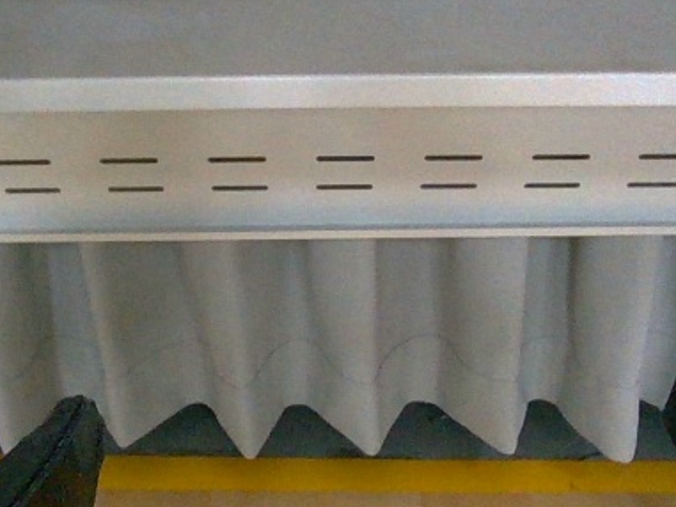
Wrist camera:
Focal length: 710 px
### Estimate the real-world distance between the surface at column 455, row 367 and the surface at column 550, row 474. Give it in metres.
About 0.169 m

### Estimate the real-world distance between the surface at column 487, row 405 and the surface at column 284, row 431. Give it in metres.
About 0.230 m

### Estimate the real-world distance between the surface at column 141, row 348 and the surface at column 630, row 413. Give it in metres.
About 0.510 m

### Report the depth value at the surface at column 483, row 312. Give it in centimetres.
About 76.6 cm

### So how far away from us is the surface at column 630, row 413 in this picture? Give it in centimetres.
About 71.4 cm

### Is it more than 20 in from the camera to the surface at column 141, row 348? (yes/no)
Yes

